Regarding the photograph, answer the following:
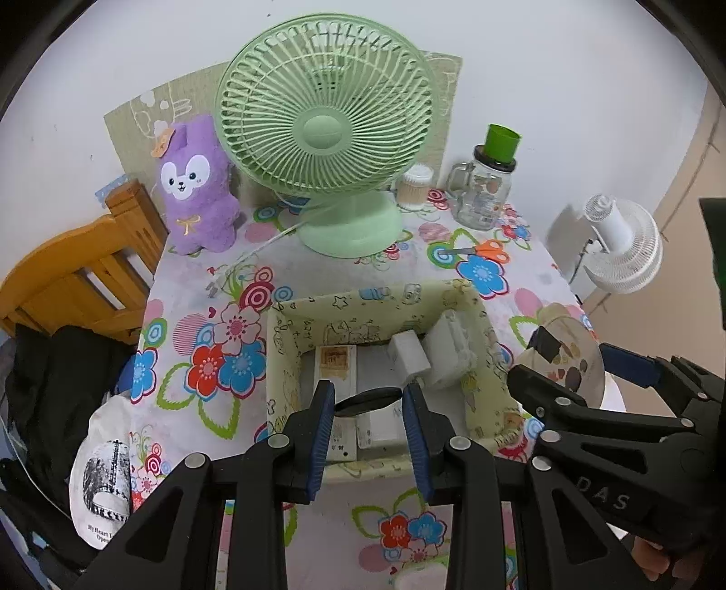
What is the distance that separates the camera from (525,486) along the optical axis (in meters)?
0.06

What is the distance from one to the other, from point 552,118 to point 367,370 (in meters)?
0.64

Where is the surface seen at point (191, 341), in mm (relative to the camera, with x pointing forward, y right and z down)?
(323, -236, 34)

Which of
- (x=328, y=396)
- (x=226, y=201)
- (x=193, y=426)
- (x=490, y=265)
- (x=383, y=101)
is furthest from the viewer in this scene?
(x=490, y=265)

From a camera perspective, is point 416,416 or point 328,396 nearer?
point 416,416

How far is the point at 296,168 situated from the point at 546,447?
0.28 m

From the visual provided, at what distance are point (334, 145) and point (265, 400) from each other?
0.894 feet

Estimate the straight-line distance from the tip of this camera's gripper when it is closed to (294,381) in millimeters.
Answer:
143

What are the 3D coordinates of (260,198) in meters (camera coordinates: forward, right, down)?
(0.461, -0.197, -0.221)

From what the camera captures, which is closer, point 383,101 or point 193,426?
point 383,101

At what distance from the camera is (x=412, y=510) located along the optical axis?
0.23 meters

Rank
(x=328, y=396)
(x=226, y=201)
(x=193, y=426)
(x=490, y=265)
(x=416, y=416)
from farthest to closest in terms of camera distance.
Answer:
(x=490, y=265) > (x=226, y=201) > (x=193, y=426) > (x=328, y=396) > (x=416, y=416)

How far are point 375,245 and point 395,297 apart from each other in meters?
0.18

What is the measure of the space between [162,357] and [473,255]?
1.619 feet

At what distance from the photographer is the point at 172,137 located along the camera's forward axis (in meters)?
0.28

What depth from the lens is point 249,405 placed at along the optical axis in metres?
0.28

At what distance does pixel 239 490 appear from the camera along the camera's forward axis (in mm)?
52

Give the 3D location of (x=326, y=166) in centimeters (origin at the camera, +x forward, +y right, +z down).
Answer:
(23.9, -3.8, -14.5)

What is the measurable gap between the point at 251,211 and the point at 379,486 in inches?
19.13

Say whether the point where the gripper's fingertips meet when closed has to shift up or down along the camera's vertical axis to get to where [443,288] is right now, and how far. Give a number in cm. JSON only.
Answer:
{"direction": "up", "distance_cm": 6.1}

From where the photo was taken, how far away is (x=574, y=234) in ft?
2.44

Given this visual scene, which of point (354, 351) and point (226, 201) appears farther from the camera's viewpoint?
point (226, 201)

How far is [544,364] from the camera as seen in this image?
13.3 centimetres

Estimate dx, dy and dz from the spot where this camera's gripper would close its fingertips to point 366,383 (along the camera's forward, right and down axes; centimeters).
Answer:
(16.8, 0.1, 3.8)

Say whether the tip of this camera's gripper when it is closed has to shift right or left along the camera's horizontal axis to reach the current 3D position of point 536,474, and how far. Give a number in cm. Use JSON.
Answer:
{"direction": "right", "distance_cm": 4.6}

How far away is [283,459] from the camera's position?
0.225ft

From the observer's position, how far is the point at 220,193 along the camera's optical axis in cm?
35.0
